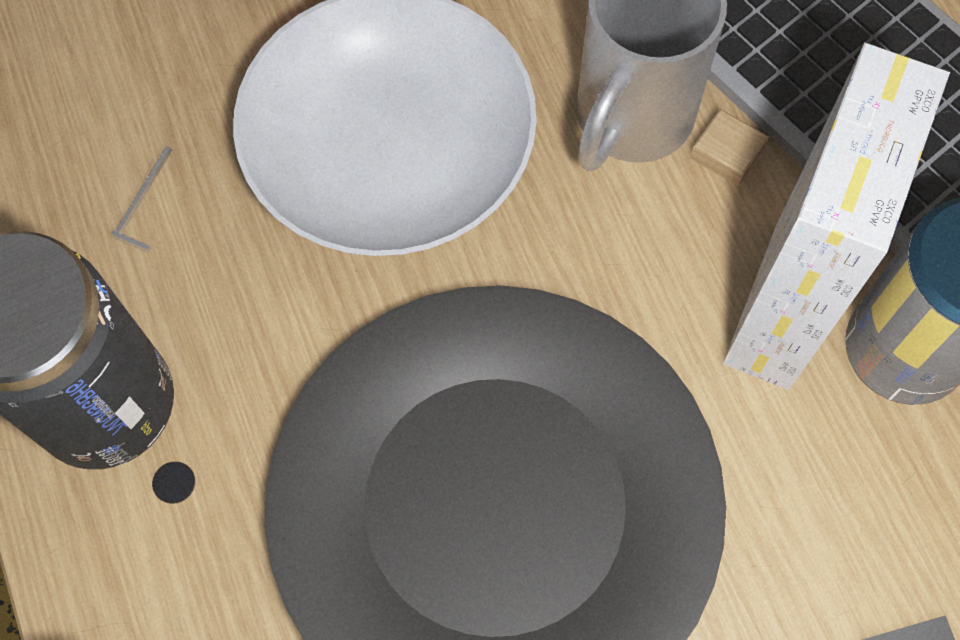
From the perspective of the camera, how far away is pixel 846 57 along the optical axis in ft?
2.421

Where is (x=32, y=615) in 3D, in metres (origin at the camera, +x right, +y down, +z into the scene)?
(-0.225, 0.149, 0.646)

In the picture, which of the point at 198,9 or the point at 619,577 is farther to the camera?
the point at 198,9

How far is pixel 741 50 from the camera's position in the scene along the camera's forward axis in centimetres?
73.7

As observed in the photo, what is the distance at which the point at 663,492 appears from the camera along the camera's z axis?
65.4 cm

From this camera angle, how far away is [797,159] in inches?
28.55

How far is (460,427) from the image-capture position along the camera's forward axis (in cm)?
67.4

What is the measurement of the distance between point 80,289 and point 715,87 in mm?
386

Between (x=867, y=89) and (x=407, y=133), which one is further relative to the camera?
(x=407, y=133)

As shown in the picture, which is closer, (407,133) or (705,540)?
(705,540)

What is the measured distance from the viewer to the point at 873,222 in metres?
0.514

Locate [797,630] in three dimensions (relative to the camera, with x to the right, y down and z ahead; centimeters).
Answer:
(15.8, 15.5, 63.9)

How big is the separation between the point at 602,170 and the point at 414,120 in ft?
0.367

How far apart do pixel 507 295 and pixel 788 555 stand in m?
0.198

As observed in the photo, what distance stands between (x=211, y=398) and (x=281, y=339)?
1.92 inches

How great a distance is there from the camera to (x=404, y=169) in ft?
2.386

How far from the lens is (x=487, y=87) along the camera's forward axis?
73.4 centimetres

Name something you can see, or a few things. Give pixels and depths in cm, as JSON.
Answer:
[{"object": "mug", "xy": [641, 81], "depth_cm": 65.1}, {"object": "box", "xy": [838, 214], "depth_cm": 51.6}]
